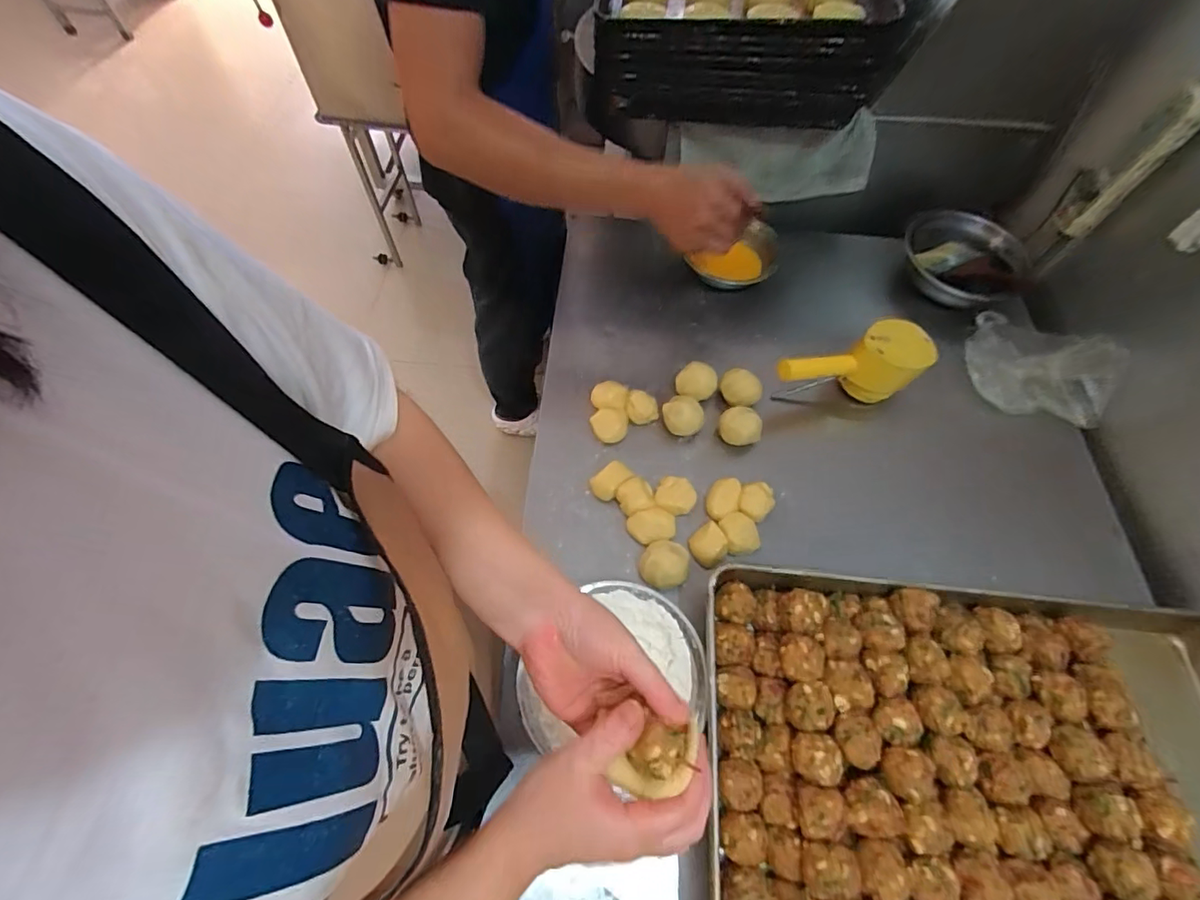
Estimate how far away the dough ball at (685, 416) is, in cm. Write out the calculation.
Opposite edges: (661, 416), (704, 416)
Physical span: about 6.0 cm
Span in pixels = 704 - 661 = 43 px
Focal length: about 510 px
Depth = focal length * physical span / span in pixels = 510 * 6.0 / 43 = 71.2 cm
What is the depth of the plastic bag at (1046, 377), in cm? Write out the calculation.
Opposite edges: (964, 353), (1117, 387)
Physical span: about 22.5 cm
Span in pixels = sqrt((1117 - 964)^2 + (387 - 353)^2) = 157 px
Depth = focal length * physical span / span in pixels = 510 * 22.5 / 157 = 73.1 cm
